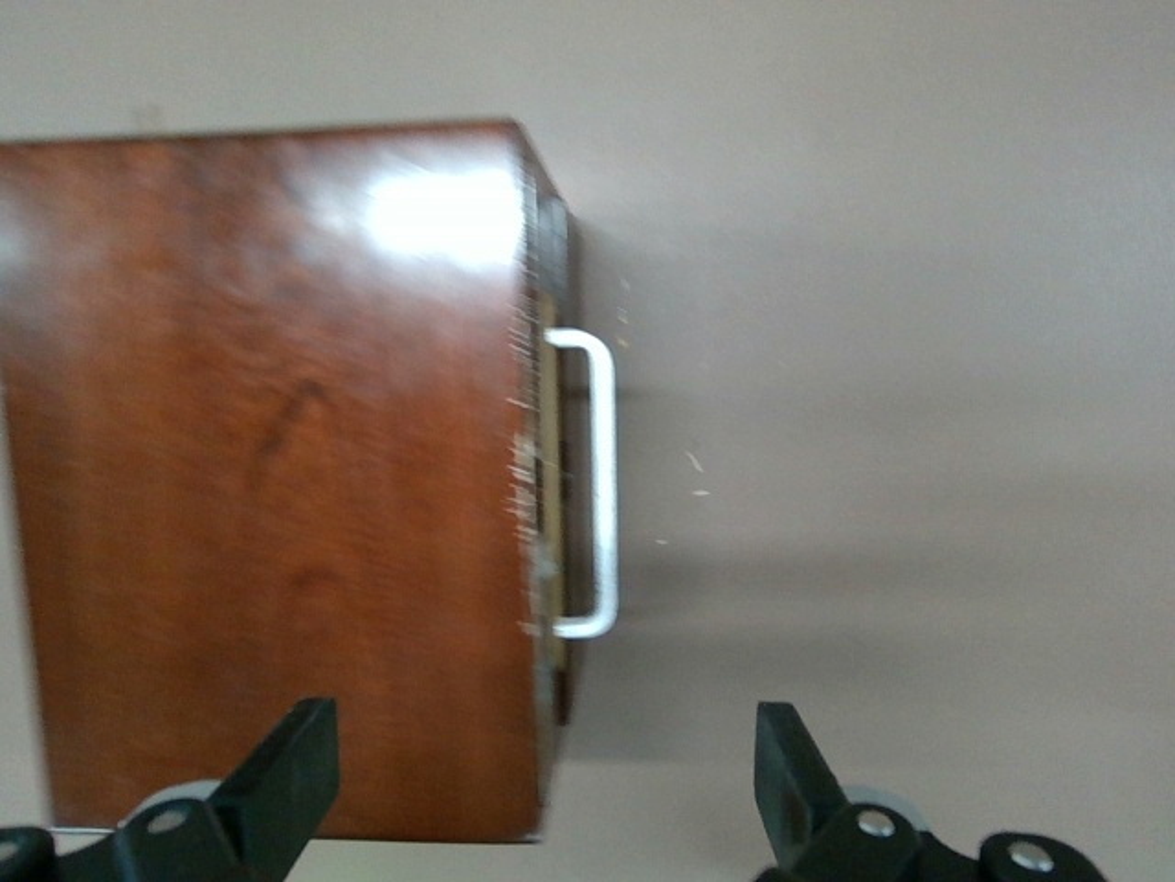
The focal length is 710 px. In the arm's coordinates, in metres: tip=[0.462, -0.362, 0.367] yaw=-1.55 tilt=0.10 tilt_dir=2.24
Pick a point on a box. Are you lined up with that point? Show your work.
Box: at (274, 458)
Spot straight below the gripper: (607, 503)
Offset right in the picture ≈ -0.153 m
Offset up in the picture ≈ 0.036 m
Picture right, in the arm's axes = (cos(yaw), sin(yaw)) = (cos(-1.55), sin(-1.55)) = (0.021, -1.000)
Picture up, in the arm's axes = (-sin(yaw), cos(yaw)) = (1.000, 0.021)
Move = offset right * picture right + offset up * picture up = -0.153 * (0.021, -1.000) + 0.036 * (1.000, 0.021) = (0.033, 0.154) m
Goal = tip + move = (0.462, -0.362) + (0.033, 0.154) = (0.495, -0.208) m
Distance to move = sqrt(0.033^2 + 0.154^2) = 0.157 m
Lined up (within 0.02 m)? 0.157 >= 0.02, so no
